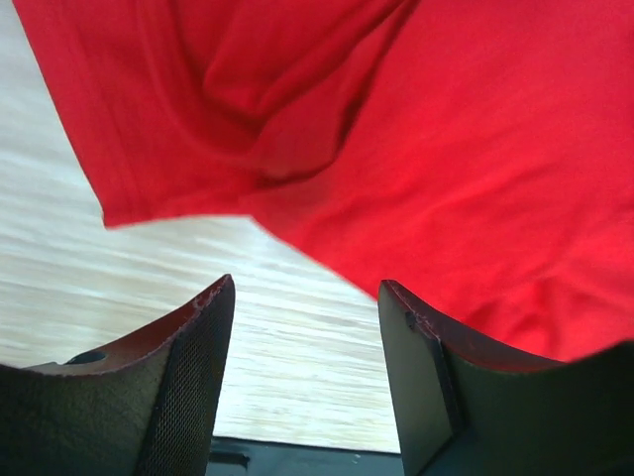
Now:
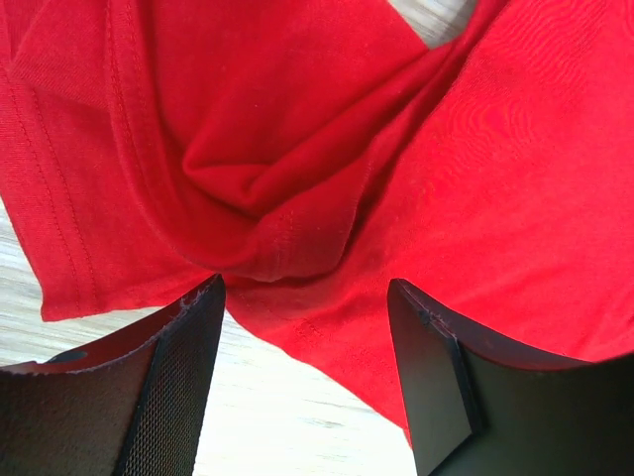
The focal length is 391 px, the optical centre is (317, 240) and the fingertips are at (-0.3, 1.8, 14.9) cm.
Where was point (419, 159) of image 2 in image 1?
[398, 65]
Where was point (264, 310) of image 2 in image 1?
[279, 209]
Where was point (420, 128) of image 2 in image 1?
[398, 35]
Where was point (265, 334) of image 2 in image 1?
[283, 233]
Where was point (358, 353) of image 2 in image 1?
[366, 254]
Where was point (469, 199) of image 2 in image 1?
[449, 101]
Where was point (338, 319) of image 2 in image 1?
[345, 221]
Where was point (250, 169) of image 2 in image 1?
[257, 84]
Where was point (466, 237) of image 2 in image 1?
[450, 138]
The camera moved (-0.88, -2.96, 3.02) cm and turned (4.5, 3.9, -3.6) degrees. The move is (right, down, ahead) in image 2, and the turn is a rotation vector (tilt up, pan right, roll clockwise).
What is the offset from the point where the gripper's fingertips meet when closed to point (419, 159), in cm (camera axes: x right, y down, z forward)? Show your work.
In image 1: (398, 65)
Lens distortion: small
Without the rotation = (398, 65) rotated by (-4.5, -3.9, 3.6) degrees = (378, 107)
Disparity in y = 107 - 159 = -52 px
Pixels from centre = 107 - 240 = -133 px
Depth = (focal length * move down - pixels from centre * move ahead) / disparity = (391 * (-2.96) - (-133) * 3.02) / (-52) = (-1157.36 - (-401.66)) / (-52) = -755.7 / (-52) = 14.5 cm
Right of the camera = (x - centre x) * depth / focal length = (419 - 317) * 14.5 / 391 = 3.8 cm
Down from the camera = (y - centre y) * depth / focal length = (159 - 240) * 14.5 / 391 = -3.0 cm
From the fingertips = (right, down, depth) - fingertips = (3.8, -3.0, 14.5) - (-0.3, 1.8, 14.9) = (4.1, -4.8, -0.4) cm
Between the fingers? no
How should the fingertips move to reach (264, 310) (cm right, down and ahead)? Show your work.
In image 1: (279, 209)
Lens distortion: small
Without the rotation = (279, 209) rotated by (-4.5, -3.9, 3.6) degrees = (253, 236)
Disparity in y = 236 - 310 = -74 px
Pixels from centre = 236 - 240 = -4 px
Depth = (focal length * move down - pixels from centre * move ahead) / disparity = (391 * (-2.96) - (-4) * 3.02) / (-74) = (-1157.36 - (-12.08)) / (-74) = -1145.28 / (-74) = 15.5 cm
Right of the camera = (x - centre x) * depth / focal length = (264 - 317) * 15.5 / 391 = -2.1 cm
Down from the camera = (y - centre y) * depth / focal length = (310 - 240) * 15.5 / 391 = 2.8 cm
From the fingertips = (right, down, depth) - fingertips = (-2.1, 2.8, 15.5) - (-0.3, 1.8, 14.9) = (-1.8, 1.0, 0.6) cm
Between the fingers? maybe
